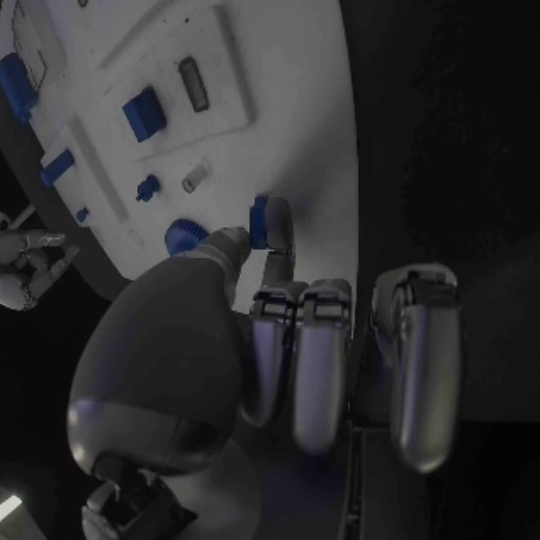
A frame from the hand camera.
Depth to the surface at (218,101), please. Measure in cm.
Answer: About 10.5cm.
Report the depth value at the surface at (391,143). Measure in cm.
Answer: Somewhere near 10.2cm.
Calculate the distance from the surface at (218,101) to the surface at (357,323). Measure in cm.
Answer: They're about 17.3cm apart.
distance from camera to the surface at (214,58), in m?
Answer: Looks like 0.090m.
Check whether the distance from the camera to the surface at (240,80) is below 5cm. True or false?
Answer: false
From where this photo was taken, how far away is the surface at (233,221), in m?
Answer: Approximately 0.173m.
